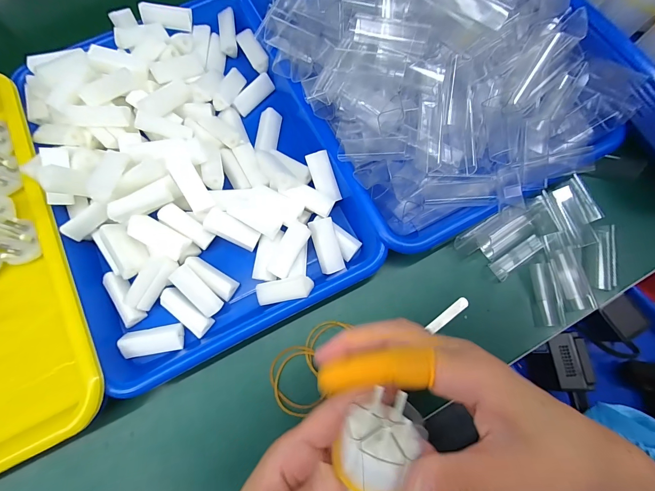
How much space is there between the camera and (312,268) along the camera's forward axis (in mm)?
270

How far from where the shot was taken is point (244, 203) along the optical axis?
10.34 inches

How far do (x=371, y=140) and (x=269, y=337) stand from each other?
191mm

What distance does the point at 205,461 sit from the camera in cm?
24.5

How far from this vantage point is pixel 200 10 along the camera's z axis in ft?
1.064

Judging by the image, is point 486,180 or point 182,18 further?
point 182,18

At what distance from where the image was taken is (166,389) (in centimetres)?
25.6

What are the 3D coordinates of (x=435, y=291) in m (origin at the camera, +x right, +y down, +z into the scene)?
(0.095, 0.041, 0.276)

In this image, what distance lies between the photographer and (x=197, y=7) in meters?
0.323

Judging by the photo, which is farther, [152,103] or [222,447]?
[152,103]

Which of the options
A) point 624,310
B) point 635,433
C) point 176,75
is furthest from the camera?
point 624,310

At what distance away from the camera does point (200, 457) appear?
0.246 m

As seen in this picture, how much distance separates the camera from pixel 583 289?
0.258 meters

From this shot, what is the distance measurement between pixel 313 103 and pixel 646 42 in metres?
0.294

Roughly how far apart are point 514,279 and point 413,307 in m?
0.092

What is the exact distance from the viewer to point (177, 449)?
248mm

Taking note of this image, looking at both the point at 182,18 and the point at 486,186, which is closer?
the point at 486,186

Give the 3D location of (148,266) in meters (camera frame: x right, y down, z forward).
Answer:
(-0.140, 0.016, 0.246)

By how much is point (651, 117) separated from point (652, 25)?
7.8 cm

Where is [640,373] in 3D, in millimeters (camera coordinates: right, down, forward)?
(467, 190, 468)

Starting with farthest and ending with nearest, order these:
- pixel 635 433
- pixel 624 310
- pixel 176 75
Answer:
pixel 624 310 > pixel 176 75 > pixel 635 433

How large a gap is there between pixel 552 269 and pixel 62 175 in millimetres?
403

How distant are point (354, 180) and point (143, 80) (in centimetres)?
21.5
